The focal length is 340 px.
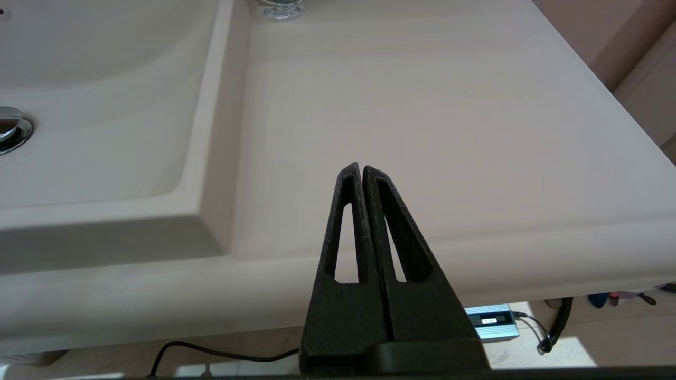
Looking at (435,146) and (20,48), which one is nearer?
(435,146)

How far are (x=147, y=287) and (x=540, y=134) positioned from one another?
0.350 m

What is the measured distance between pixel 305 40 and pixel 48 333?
0.381 m

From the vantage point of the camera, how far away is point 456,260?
233mm

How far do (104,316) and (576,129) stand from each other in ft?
1.364

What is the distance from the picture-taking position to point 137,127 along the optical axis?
1.219 feet

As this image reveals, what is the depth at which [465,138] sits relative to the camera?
0.321m

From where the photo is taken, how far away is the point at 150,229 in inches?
7.60

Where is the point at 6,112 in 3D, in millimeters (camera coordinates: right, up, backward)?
(-381, 90, -384)

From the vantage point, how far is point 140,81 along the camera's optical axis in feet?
1.394

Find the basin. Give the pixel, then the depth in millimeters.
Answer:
(105, 105), 399 millimeters

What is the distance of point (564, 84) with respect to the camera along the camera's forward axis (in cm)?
36.5

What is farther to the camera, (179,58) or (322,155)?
(179,58)

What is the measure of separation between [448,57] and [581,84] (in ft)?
0.475

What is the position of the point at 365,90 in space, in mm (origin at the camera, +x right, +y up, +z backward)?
(27, 109, -369)

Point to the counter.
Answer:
[449,105]

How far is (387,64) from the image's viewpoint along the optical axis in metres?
0.399

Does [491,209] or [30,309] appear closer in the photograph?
[30,309]

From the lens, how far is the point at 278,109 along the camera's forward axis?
0.348 metres
